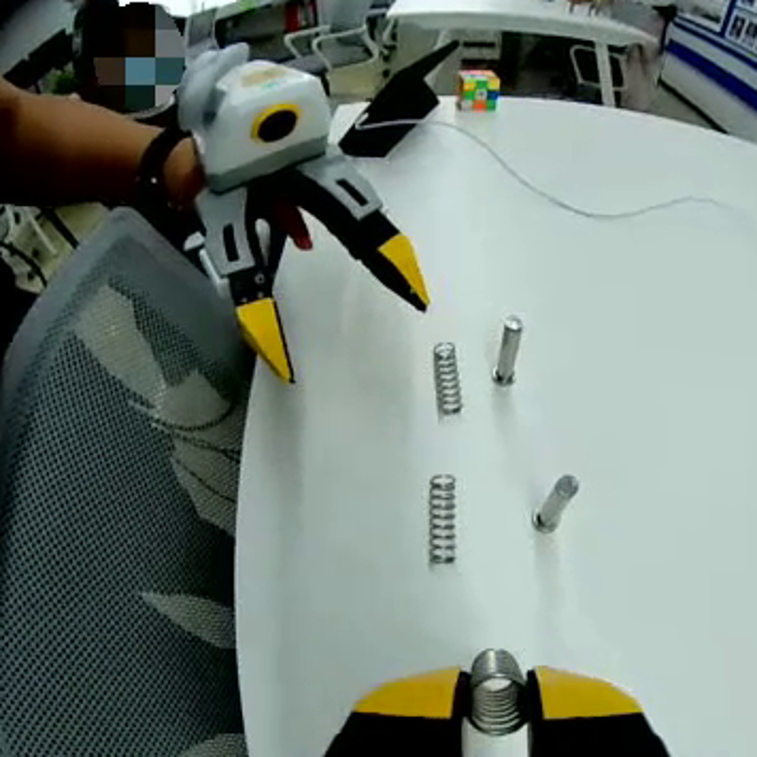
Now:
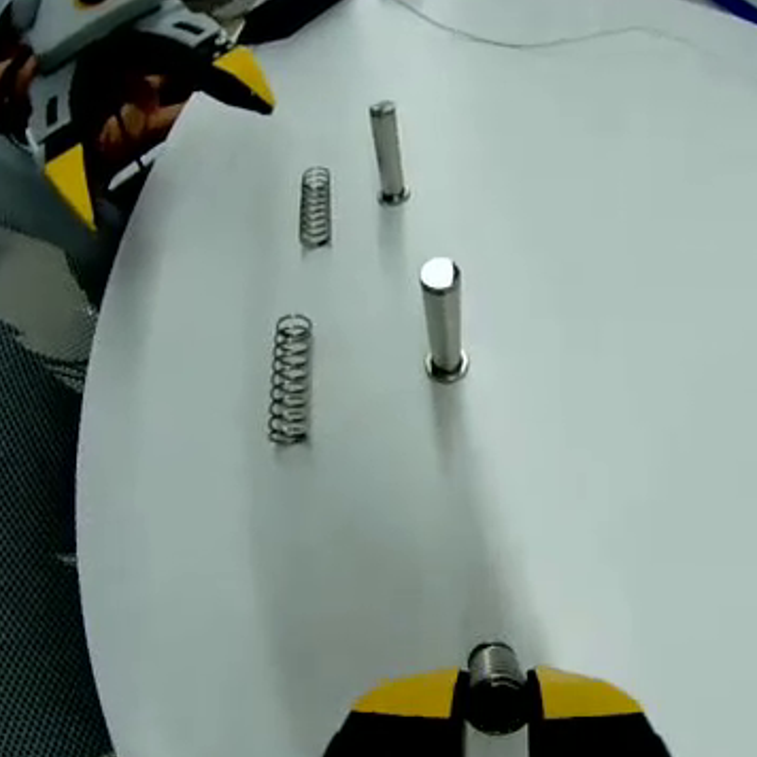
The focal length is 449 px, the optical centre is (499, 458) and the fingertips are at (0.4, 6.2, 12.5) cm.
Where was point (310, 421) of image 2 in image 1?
[456, 551]
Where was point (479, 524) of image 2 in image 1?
[569, 637]
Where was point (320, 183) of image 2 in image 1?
[448, 356]
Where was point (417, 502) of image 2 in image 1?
[528, 618]
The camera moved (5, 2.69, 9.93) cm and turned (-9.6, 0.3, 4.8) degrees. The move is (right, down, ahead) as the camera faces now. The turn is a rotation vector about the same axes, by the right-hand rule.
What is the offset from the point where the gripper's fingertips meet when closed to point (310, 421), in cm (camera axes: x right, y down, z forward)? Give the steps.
Same point in image 1: (456, 551)
Lens distortion: too large to triangulate
Depth by eye: about 16.3 cm
Right of the camera: about -7.3 cm
Down from the camera: about -1.4 cm
Offset = (right, down, depth) - fingertips = (-7.3, -1.4, 16.3) - (0.4, 6.2, 12.5) = (-7.7, -7.6, 3.8) cm
Would the fingertips close on that exact spot? no
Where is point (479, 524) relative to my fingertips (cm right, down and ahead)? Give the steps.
Same point in image 1: (569, 637)
Lens distortion: small
Corrected for the turn = (569, 637) rotated by (9.6, -0.3, -4.8) degrees = (574, 549)
Shift in x = 574 - 479 = 95 px
Pixels from centre = 574 - 499 = 75 px
Depth = (focal length * move right - pixels from centre * move ahead) / shift = (449 * 5 - 75 * 9.93) / 95 = (2245 - 744.75) / 95 = 1500.25 / 95 = 15.8 cm
Right of the camera = (x - centre x) * depth / focal length = (479 - 499) * 15.8 / 449 = -0.7 cm
Down from the camera = (y - centre y) * depth / focal length = (524 - 458) * 15.8 / 449 = 2.3 cm
Offset = (right, down, depth) - fingertips = (-0.7, 2.3, 15.8) - (0.4, 6.2, 12.5) = (-1.1, -3.9, 3.3) cm
Would the fingertips close on that exact spot? no
